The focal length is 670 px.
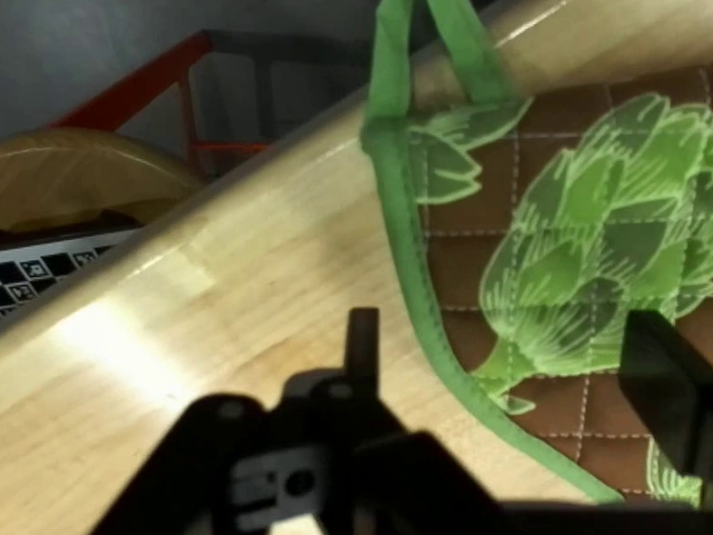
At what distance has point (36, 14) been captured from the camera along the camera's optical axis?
3.915ft

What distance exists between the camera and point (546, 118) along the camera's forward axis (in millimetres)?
151

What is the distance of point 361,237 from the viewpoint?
0.20 m

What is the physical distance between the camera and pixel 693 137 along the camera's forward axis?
149 millimetres

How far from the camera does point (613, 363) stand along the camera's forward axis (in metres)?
0.17

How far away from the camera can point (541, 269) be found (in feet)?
0.53

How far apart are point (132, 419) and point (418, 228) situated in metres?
0.13

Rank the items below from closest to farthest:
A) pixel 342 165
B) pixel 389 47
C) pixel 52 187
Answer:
pixel 389 47 → pixel 342 165 → pixel 52 187

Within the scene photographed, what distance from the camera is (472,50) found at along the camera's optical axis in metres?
0.16

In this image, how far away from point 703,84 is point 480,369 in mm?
86

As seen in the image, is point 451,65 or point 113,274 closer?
point 451,65

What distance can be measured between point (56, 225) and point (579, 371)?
0.49m

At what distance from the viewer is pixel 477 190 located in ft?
0.50

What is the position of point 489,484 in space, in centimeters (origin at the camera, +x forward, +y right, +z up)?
(22.8, 4.6, -7.5)

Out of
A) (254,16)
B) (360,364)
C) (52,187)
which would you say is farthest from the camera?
(254,16)

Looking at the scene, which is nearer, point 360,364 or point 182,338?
point 360,364

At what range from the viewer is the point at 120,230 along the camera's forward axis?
19.06 inches

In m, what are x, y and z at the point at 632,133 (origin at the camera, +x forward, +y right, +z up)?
(0.148, 0.062, 0.030)

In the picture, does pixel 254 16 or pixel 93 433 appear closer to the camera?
pixel 93 433

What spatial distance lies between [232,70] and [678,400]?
3.829 ft

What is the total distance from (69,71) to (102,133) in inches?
31.97

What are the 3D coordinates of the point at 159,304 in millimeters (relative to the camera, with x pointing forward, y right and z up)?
(209, -61, -12)

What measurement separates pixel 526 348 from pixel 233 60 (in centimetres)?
112.3
